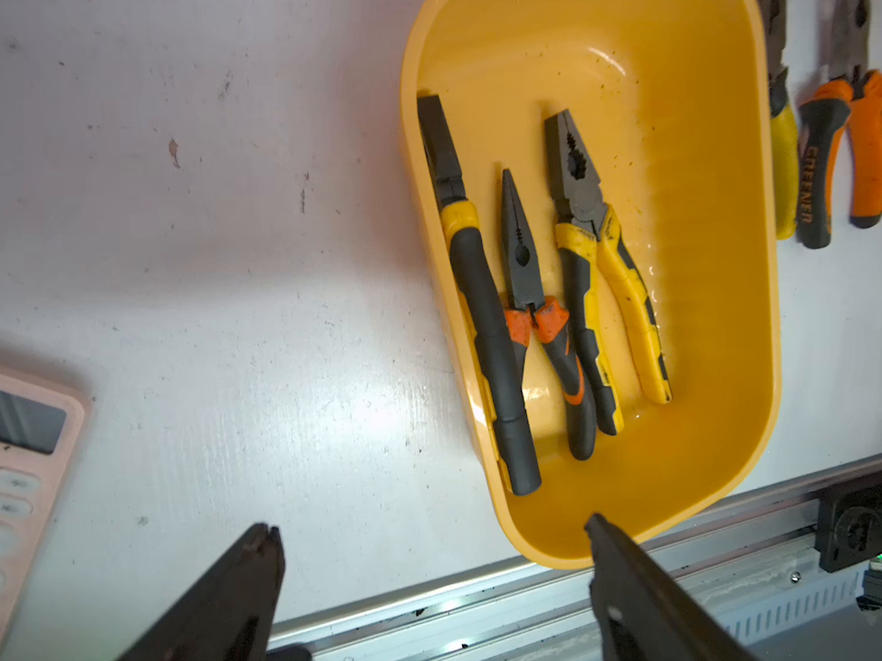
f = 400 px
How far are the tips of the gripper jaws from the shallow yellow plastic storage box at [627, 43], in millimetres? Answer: 240 millimetres, roughly.
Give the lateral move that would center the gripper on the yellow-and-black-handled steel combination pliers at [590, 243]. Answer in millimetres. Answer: Roughly 87 millimetres to the right for the yellow-and-black-handled steel combination pliers at [590, 243].
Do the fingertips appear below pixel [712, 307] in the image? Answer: Yes.
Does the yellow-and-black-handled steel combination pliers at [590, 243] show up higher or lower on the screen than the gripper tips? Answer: In the camera image, the yellow-and-black-handled steel combination pliers at [590, 243] appears higher than the gripper tips.
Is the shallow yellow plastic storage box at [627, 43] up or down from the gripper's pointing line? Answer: In the tool frame, pointing straight at the shallow yellow plastic storage box at [627, 43] requires the gripper to move up.
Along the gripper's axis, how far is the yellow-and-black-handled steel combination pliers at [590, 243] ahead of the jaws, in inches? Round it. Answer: 6 inches.
